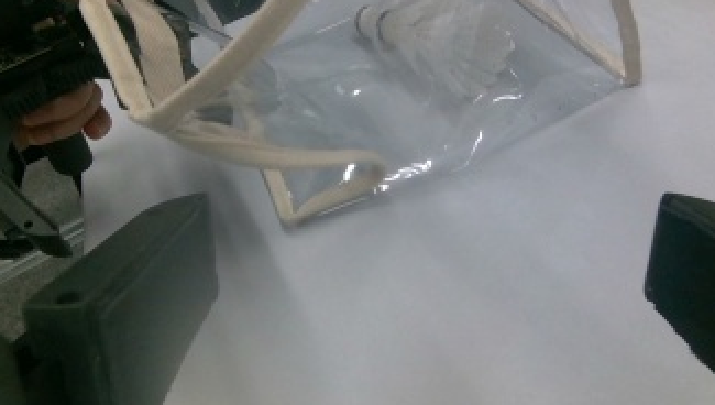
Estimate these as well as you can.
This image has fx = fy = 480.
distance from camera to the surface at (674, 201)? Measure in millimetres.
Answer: About 84 mm from the camera.
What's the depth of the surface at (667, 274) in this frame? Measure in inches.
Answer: About 3.4 in from the camera.
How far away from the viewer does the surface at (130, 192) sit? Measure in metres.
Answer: 0.350 m or so.
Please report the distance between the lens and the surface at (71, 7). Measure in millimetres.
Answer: Roughly 230 mm.
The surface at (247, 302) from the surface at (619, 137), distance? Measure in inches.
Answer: The distance is about 9.3 in.
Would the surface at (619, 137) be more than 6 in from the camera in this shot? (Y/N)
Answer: Y
